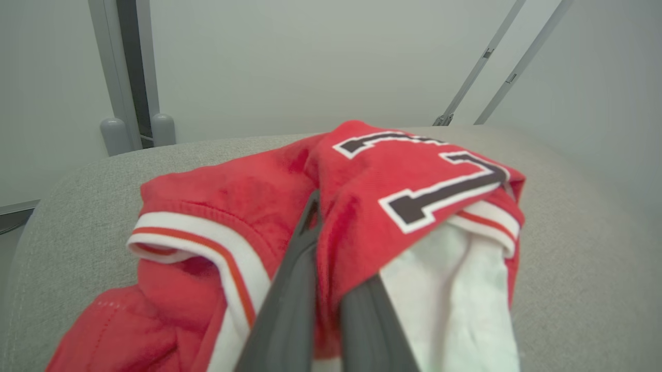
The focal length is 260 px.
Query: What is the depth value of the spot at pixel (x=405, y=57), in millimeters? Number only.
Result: 737
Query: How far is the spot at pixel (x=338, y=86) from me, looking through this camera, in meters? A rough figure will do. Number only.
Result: 0.68
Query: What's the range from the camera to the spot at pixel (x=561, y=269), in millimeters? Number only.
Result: 281
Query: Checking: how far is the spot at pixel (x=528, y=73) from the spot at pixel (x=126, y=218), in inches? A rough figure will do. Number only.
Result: 44
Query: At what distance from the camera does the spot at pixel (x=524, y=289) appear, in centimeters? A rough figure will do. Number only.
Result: 24
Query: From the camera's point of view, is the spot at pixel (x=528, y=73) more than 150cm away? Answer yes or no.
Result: no
